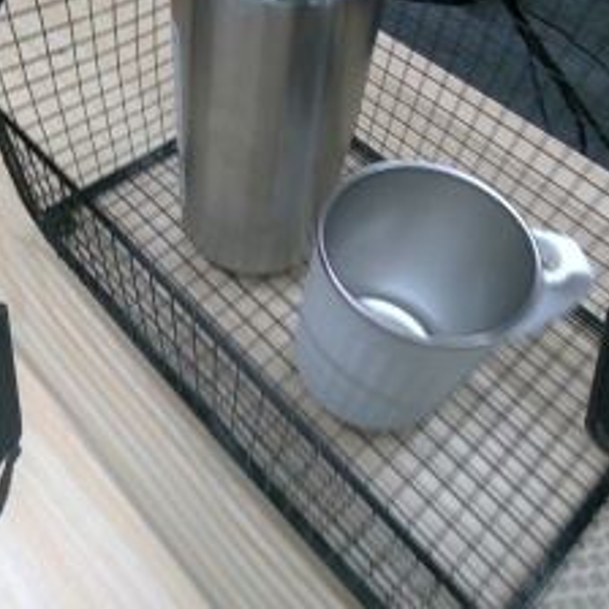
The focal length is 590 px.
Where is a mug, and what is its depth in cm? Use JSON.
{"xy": [414, 294], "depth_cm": 31.8}
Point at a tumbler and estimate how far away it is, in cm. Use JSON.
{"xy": [265, 107], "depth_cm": 23.6}
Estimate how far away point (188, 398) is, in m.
0.303
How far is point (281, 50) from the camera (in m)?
0.216
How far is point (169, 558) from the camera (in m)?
0.264
